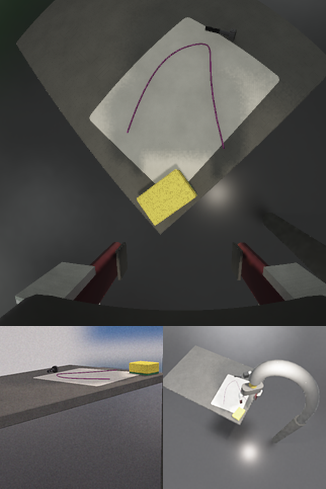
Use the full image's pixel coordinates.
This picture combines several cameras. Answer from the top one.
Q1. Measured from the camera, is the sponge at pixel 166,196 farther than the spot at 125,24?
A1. no

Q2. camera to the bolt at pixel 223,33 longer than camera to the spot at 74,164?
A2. no

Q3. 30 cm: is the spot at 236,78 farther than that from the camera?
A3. yes

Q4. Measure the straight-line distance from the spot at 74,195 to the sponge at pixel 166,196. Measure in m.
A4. about 1.241 m

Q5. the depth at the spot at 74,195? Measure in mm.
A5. about 1415 mm

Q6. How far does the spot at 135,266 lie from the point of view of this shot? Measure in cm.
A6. about 127.5 cm

